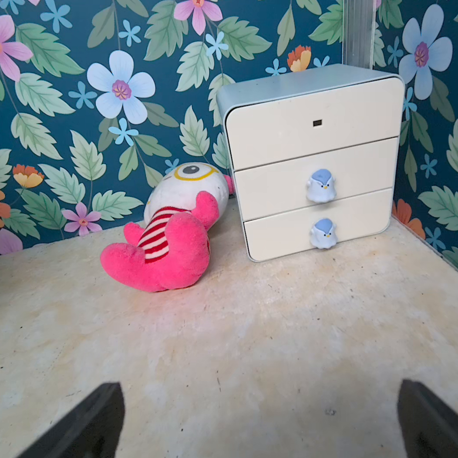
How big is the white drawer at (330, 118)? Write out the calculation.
Actual span ≈ 17.7 cm
Opposite edges: (228, 140), (402, 103)
Span in pixels = √((402 − 228)² + (140 − 103)²) = 178 px
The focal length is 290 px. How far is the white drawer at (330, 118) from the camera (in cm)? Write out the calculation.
Depth = focal length × actual span / span in pixels = 290 × 17.7 / 178 = 28.8 cm
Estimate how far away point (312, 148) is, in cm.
29.5
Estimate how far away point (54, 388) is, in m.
0.251
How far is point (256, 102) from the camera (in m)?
0.266
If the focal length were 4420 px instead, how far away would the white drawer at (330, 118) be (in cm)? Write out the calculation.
Depth = focal length × actual span / span in pixels = 4420 × 17.7 / 178 = 439.5 cm
